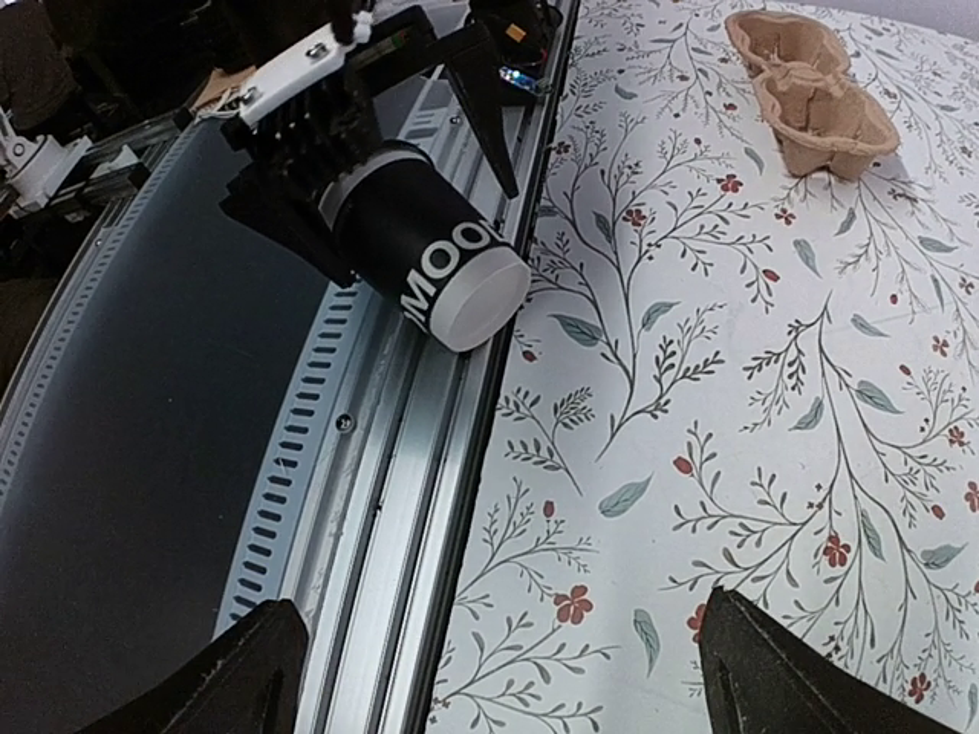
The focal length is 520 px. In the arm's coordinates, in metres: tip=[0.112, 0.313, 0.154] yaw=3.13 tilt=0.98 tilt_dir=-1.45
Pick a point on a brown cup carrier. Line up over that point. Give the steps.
Brown cup carrier: at (823, 118)
Spot straight below the gripper: (562, 631)
Gap right in the image: about 0.239 m
Gap up in the image: about 0.316 m
Image right, in the arm's axes = (cos(yaw), sin(yaw)) = (cos(3.13), sin(3.13)) = (-1.000, 0.012)
Image up, in the arm's axes = (-sin(yaw), cos(yaw)) = (-0.012, -1.000)
Move = gap right * image right + gap up * image up = 0.239 * (-1.000, 0.012) + 0.316 * (-0.012, -1.000) = (-0.243, -0.313) m
Goal = tip + move = (0.112, 0.313) + (-0.243, -0.313) = (-0.131, 0.000) m
Length of the move = sqrt((-0.243)^2 + (-0.313)^2) = 0.396 m
Lined up to begin with (within 0.02 m)? 0.396 >= 0.02, so no
